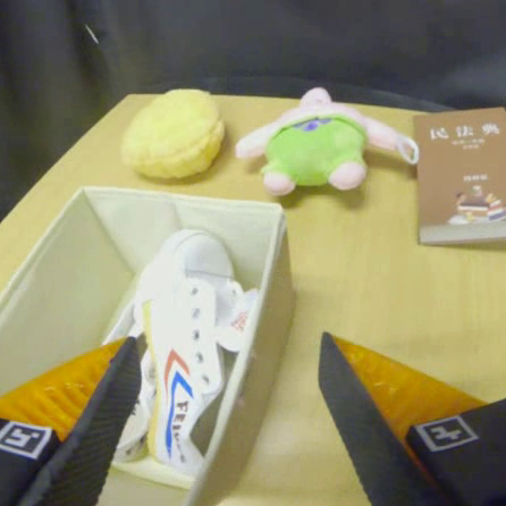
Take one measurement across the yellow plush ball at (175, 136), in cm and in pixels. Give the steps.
Actual size ≈ 15.7 cm
Opposite edges: (121, 136), (225, 136)
Size in the image = 225 − 121 = 104 px
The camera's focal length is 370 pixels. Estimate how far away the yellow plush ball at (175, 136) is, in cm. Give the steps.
Distance = focal length × actual size / size in the image = 370 × 15.7 / 104 = 55.9 cm
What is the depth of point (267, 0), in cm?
68.3
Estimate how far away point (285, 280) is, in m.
0.29
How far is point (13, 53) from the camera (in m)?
0.66
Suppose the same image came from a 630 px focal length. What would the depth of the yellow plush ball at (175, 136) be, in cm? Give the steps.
Distance = focal length × actual size / size in the image = 630 × 15.7 / 104 = 95.1 cm
